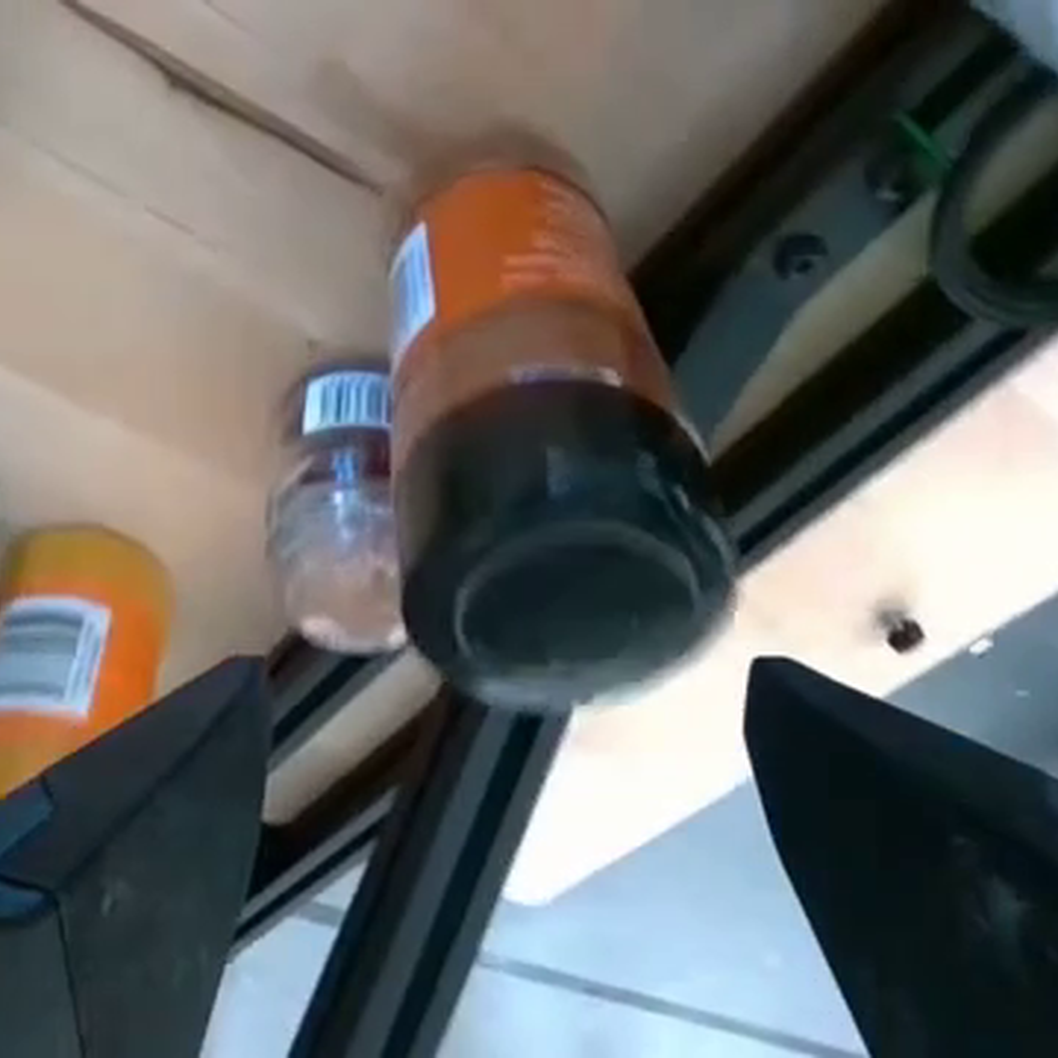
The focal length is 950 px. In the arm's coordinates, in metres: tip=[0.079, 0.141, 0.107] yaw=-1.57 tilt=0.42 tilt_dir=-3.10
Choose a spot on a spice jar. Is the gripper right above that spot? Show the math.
Spice jar: pixel (565, 556)
Where the gripper would land: (504, 578)
Error right in the image ≈ 0.008 m
Error up in the image ≈ 0.003 m
Image right, in the arm's axes = (cos(yaw), sin(yaw)) = (cos(-1.57), sin(-1.57)) = (0.001, -1.000)
Image up, in the arm's axes = (-sin(yaw), cos(yaw)) = (1.000, 0.001)
Move = error right × image right + error up × image up = 0.008 × (0.001, -1.000) + 0.003 × (1.000, 0.001) = (0.003, -0.008) m
Goal = tip + move = (0.079, 0.141) + (0.003, -0.008) = (0.082, 0.133) m
Distance to move = √(0.003² + (-0.008)²) = 0.009 m
Lined up (within 0.02 m)? 0.009 < 0.02, so yes
